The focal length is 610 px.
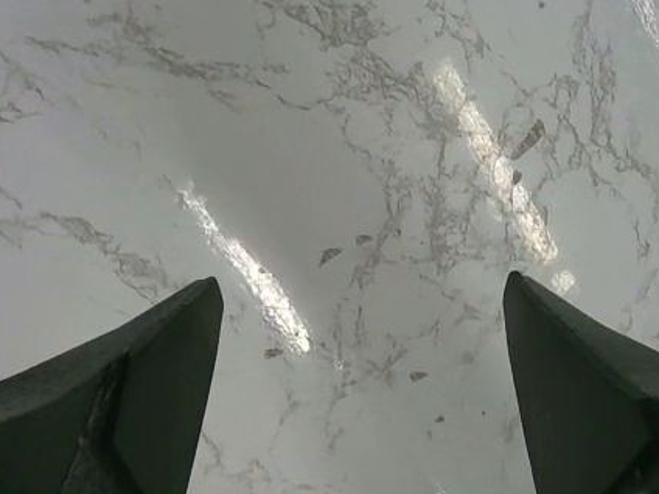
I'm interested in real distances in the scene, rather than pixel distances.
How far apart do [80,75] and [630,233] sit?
1.022ft

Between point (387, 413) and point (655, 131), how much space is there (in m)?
0.226

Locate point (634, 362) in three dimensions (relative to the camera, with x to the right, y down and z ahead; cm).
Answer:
(4.6, 1.8, 9.0)

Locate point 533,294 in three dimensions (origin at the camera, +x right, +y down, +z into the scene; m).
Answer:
(0.043, 0.010, 0.127)

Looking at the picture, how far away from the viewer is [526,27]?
12.18 inches

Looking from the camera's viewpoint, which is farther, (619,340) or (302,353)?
(302,353)

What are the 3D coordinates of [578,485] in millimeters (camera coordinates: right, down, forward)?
(40, 39, 98)

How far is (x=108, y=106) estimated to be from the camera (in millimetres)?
293

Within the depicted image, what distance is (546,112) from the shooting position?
1.062 ft

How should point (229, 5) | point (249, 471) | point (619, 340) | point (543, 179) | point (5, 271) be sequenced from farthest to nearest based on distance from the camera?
point (249, 471) > point (543, 179) > point (5, 271) > point (229, 5) > point (619, 340)

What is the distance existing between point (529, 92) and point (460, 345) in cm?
14.9

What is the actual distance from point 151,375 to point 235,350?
0.772 feet

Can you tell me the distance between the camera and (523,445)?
0.381 metres

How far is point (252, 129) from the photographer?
30.5 centimetres

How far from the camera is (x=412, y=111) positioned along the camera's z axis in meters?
0.314

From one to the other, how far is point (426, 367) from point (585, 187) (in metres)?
0.138

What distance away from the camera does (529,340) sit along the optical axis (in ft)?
0.415

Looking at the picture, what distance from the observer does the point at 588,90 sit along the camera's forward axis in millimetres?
324

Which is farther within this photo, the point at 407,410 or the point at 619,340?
the point at 407,410

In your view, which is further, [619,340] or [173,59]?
[173,59]

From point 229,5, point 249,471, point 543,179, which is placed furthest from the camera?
point 249,471

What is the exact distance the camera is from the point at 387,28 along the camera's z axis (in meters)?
0.300

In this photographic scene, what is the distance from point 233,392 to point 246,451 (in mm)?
38
